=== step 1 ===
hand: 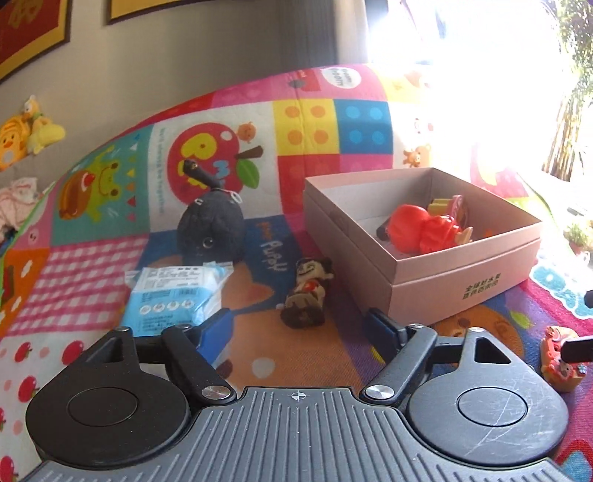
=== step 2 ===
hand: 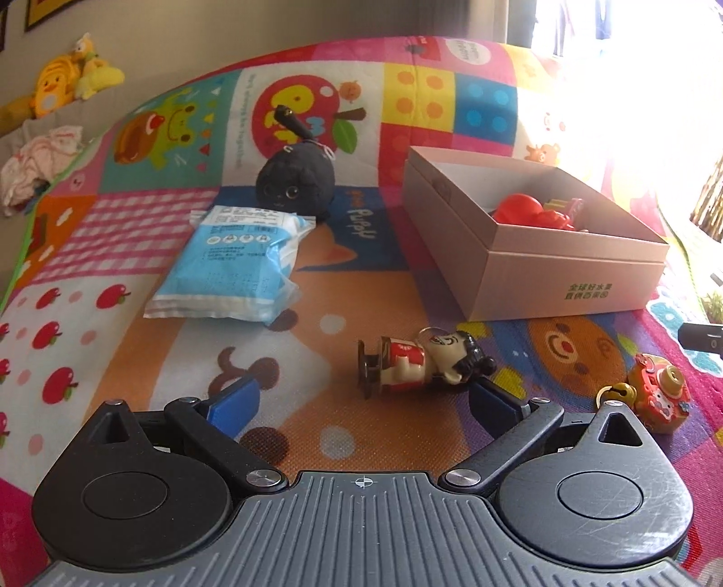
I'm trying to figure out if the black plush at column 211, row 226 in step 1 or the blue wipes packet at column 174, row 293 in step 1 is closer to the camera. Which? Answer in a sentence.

The blue wipes packet is the nearer one.

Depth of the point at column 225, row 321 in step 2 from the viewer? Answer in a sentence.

The depth is 200 millimetres.

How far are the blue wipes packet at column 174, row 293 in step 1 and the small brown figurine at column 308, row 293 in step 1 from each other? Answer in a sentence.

I get 97 millimetres.

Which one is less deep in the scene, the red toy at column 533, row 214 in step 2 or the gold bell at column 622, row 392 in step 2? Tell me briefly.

the gold bell

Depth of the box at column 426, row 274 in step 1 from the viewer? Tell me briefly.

Somewhere near 166 millimetres.

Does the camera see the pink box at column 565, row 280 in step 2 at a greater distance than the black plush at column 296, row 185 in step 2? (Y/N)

N

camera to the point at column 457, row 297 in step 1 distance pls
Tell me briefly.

Somewhere near 187 millimetres.

